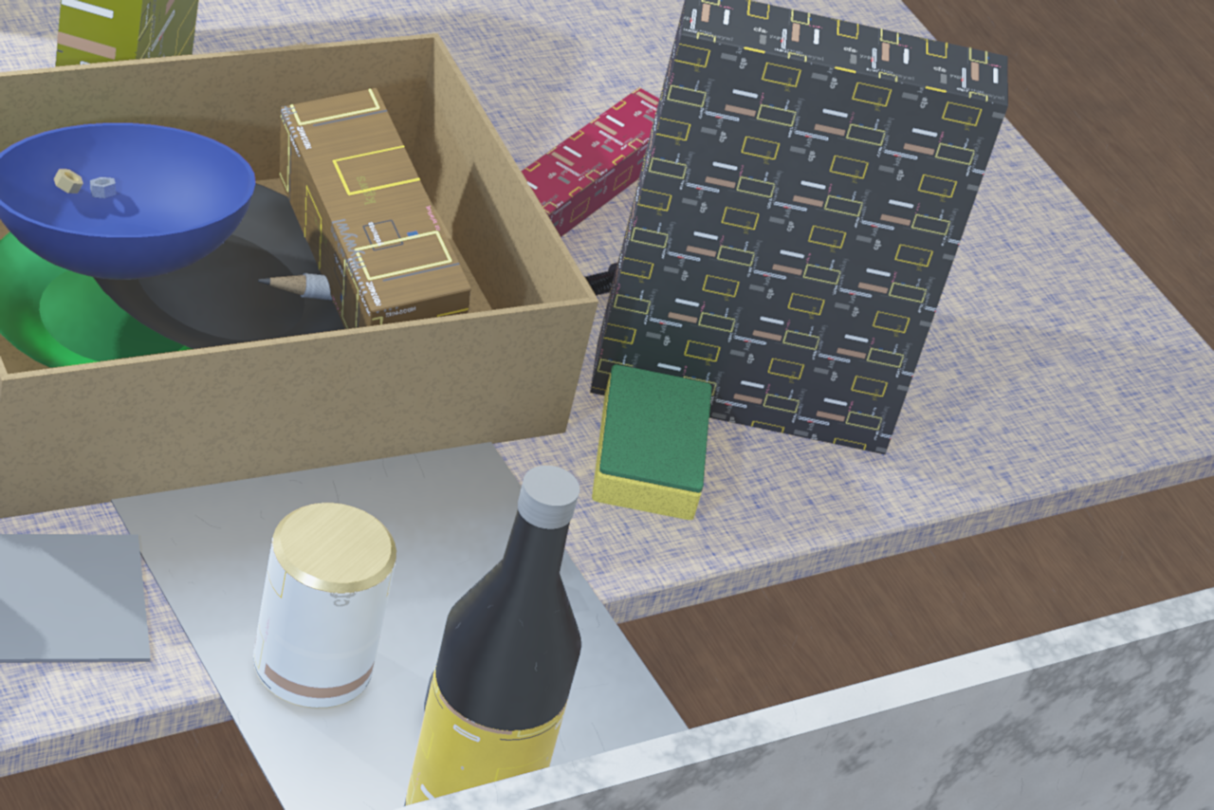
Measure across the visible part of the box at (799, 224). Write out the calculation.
Real size: about 21.6 cm
Edges: (637, 183), (951, 263)
Apparent size = sqrt((951 - 637)^2 + (263 - 183)^2) = 324 px
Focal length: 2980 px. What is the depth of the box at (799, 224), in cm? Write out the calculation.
Distance = focal length * real size / apparent size = 2980 * 21.6 / 324 = 198.7 cm
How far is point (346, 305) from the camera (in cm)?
200.2
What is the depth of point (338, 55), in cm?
212.5
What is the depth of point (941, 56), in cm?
191.4
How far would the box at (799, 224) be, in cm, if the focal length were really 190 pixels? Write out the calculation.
Distance = focal length * real size / apparent size = 190 * 21.6 / 324 = 12.7 cm
